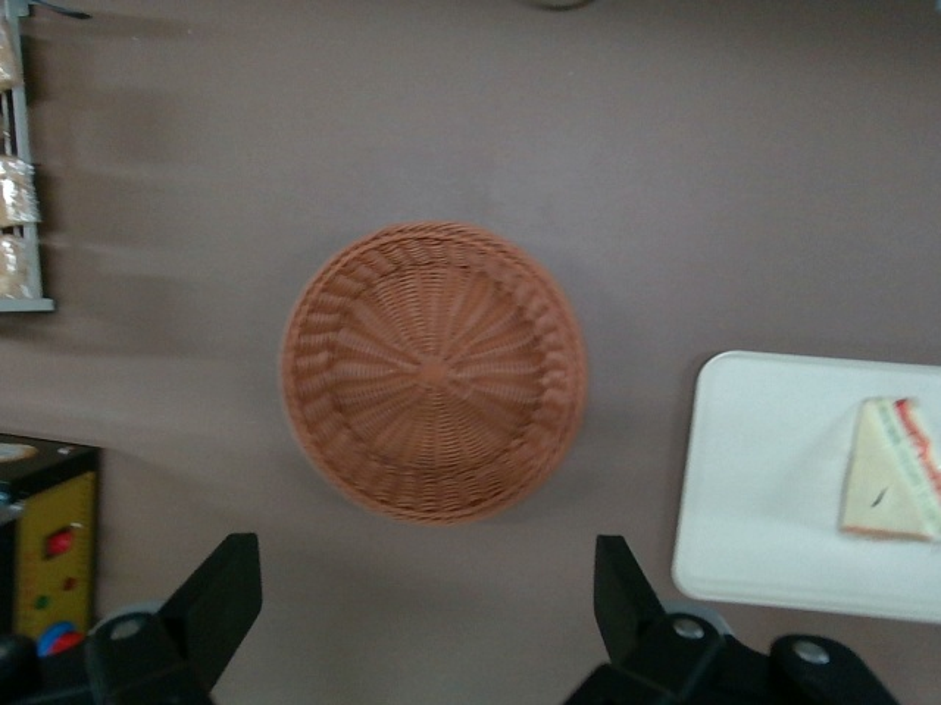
my fingertips and the basket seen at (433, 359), less than 30 centimeters apart? Answer yes or no.
no

